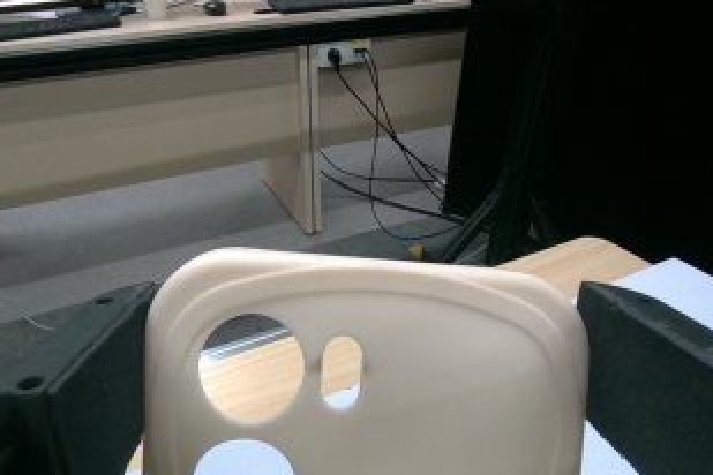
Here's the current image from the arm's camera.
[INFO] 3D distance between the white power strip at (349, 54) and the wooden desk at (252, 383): 1295 millimetres
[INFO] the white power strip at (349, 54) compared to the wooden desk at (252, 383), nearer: The wooden desk
